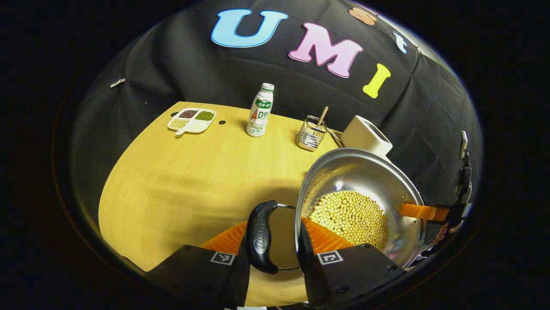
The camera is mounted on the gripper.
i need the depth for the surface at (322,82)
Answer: 0.597 m.
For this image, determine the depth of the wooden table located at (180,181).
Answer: 0.263 m.
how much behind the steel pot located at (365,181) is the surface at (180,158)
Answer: 0.079 m.
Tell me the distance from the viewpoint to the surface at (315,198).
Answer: 0.205 m.
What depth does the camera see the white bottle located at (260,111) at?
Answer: 0.393 m.
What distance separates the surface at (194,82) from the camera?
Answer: 0.484 m.
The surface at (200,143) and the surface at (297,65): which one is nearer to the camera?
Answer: The surface at (200,143).
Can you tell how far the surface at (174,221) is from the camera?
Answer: 0.191 m.
